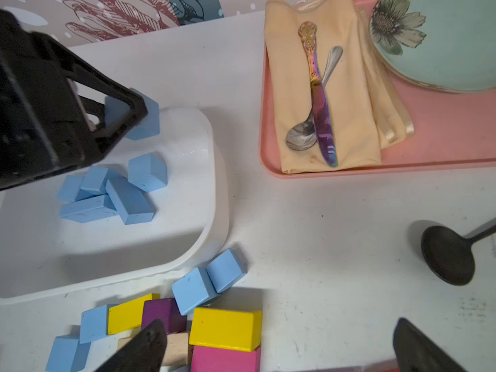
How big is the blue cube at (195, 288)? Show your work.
Physical size ≈ 3.5 cm
Opposite edges: (176, 300), (209, 280)
Apparent size = √((209 − 176)² + (300 − 280)²) = 39 px
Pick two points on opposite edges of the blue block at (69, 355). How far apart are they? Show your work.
Physical size ≈ 3.6 cm
Opposite edges: (51, 350), (86, 360)
Apparent size = √((86 − 51)² + (360 − 350)²) = 36 px
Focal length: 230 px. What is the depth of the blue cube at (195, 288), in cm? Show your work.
Distance from the camera = focal length × physical size / apparent size = 230 × 3.5 / 39 = 20.6 cm
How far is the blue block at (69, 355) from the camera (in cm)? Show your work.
Distance from the camera = focal length × physical size / apparent size = 230 × 3.6 / 36 = 23.0 cm
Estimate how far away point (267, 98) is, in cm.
30.7
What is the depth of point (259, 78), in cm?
32.7
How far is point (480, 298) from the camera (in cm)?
19.6
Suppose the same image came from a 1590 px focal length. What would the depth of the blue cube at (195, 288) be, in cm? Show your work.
Distance from the camera = focal length × physical size / apparent size = 1590 × 3.5 / 39 = 142.7 cm
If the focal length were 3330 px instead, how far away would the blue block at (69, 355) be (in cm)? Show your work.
Distance from the camera = focal length × physical size / apparent size = 3330 × 3.6 / 36 = 333.0 cm
